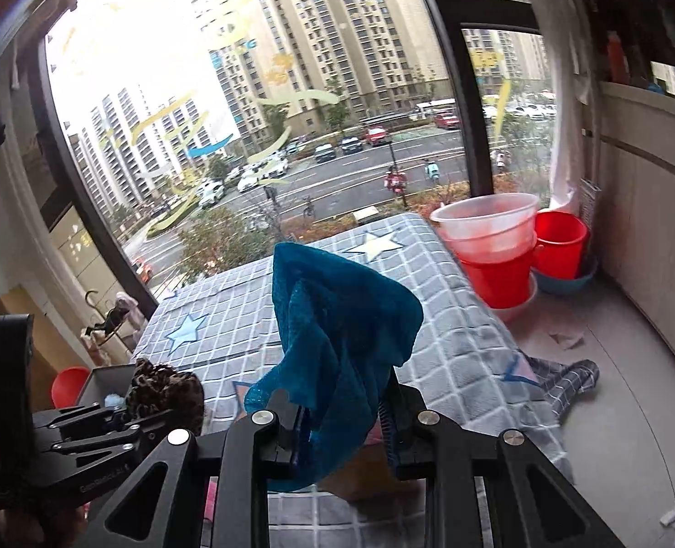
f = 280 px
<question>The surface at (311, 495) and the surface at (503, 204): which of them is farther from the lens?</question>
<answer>surface at (503, 204)</answer>
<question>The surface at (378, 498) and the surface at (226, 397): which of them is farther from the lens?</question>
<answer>surface at (226, 397)</answer>
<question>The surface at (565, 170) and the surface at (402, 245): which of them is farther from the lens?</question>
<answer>surface at (565, 170)</answer>
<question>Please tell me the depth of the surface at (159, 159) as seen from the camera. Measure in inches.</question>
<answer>36.4</answer>
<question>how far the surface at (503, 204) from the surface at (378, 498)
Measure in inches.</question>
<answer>40.9</answer>
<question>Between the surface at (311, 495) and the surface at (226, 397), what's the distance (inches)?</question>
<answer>8.3</answer>
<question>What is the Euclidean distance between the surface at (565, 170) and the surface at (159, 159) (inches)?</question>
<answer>66.4</answer>
